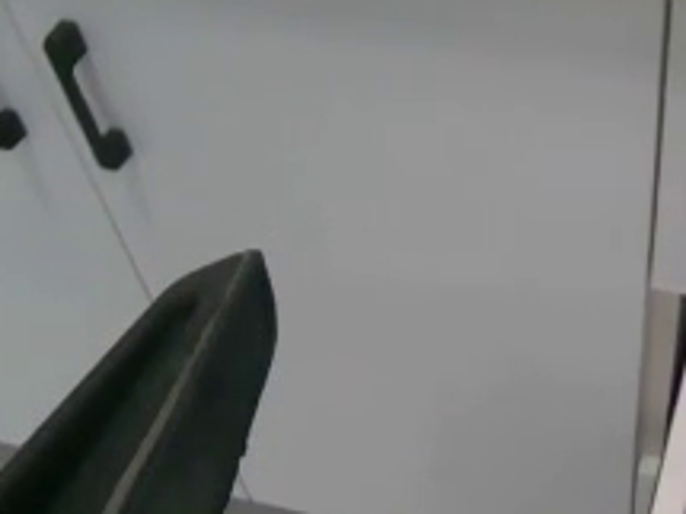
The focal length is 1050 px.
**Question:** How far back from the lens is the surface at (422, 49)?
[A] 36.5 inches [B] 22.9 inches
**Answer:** B

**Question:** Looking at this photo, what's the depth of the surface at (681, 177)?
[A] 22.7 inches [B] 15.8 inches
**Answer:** A

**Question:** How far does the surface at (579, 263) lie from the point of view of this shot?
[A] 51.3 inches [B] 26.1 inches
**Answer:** B

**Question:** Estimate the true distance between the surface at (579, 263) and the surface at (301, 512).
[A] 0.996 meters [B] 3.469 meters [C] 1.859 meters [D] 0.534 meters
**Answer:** D

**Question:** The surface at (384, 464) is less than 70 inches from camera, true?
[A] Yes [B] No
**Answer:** A

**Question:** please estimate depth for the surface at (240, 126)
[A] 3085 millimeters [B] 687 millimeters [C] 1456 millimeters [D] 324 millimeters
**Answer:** B

